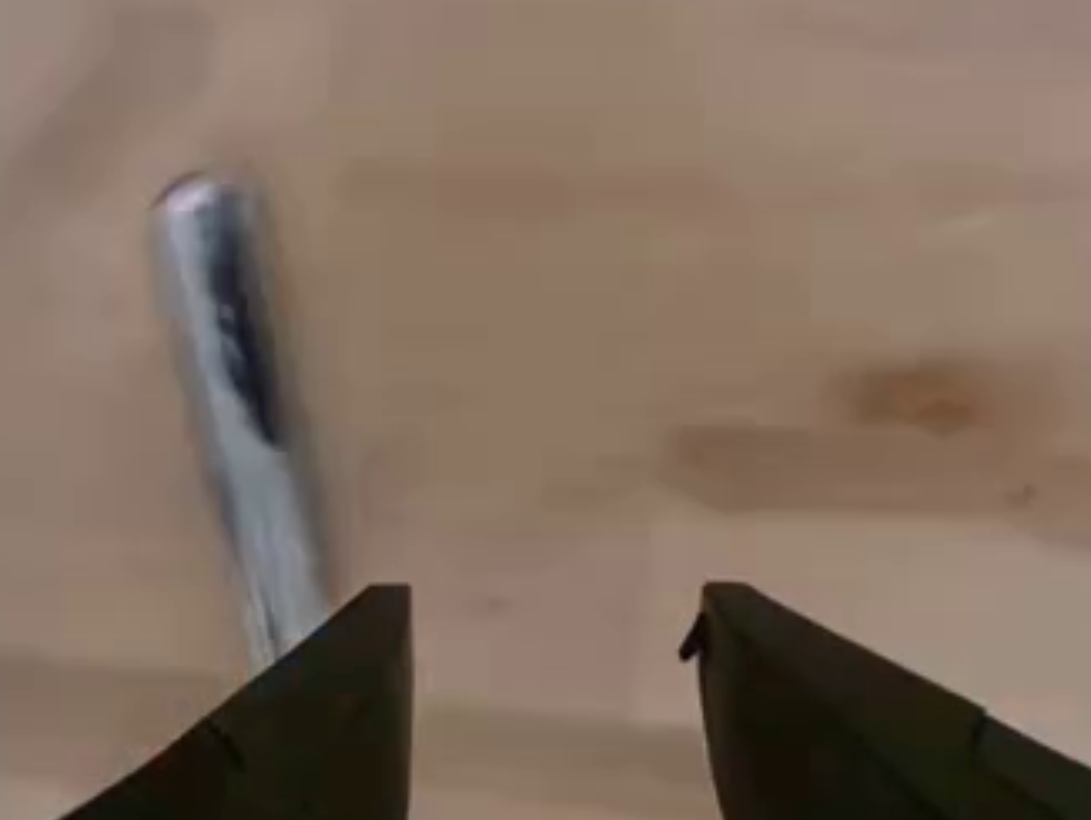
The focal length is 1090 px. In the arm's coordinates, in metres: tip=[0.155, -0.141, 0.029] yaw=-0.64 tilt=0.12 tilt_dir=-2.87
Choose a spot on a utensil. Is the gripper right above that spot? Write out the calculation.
Utensil: at (242, 410)
Going straight down, the gripper lands at: (542, 453)
Gap right in the image ≈ -0.041 m
Gap up in the image ≈ 0.006 m
Image right, in the arm's axes = (cos(yaw), sin(yaw)) = (cos(-0.64), sin(-0.64)) = (0.802, -0.597)
Image up, in the arm's axes = (-sin(yaw), cos(yaw)) = (0.597, 0.802)
Move = gap right * image right + gap up * image up = -0.041 * (0.802, -0.597) + 0.006 * (0.597, 0.802) = (-0.029, 0.029) m
Goal = tip + move = (0.155, -0.141) + (-0.029, 0.029) = (0.126, -0.112) m
Length of the move = sqrt((-0.029)^2 + 0.029^2) = 0.041 m
Lined up (within 0.02 m)? 0.041 >= 0.02, so no
